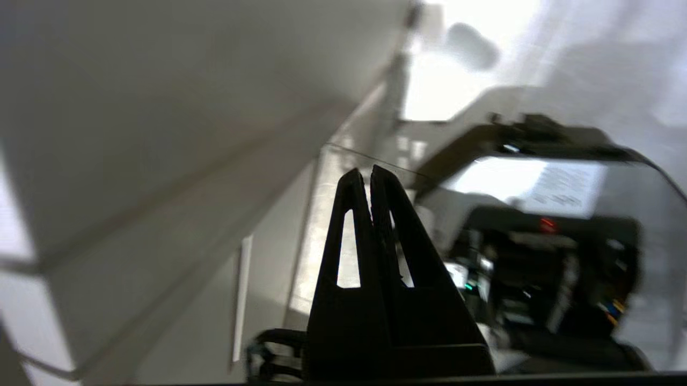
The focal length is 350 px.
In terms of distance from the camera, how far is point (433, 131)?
80.4cm

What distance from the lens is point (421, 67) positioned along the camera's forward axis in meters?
0.809
